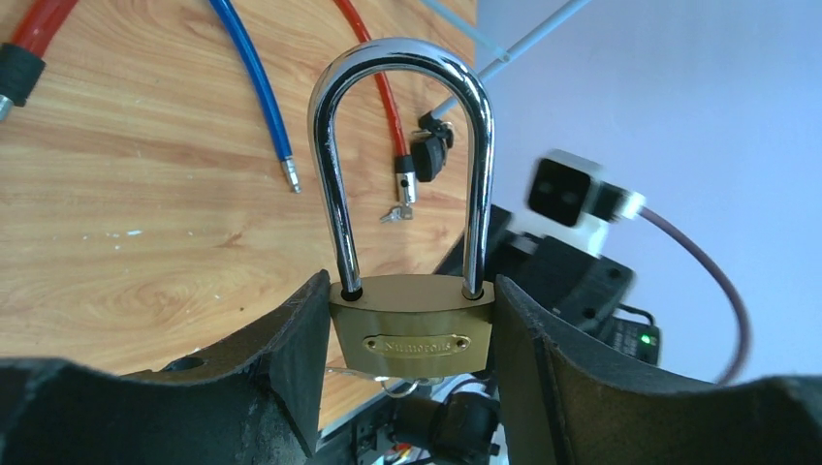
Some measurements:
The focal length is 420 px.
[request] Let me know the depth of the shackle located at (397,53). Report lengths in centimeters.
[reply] 10.2 cm
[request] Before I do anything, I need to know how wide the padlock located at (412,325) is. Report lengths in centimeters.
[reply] 4.7 cm
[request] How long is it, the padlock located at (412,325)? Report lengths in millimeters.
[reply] 102 mm
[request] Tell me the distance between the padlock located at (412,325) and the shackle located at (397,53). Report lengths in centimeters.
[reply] 7.7 cm
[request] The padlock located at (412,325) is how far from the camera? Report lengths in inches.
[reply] 5.1 in
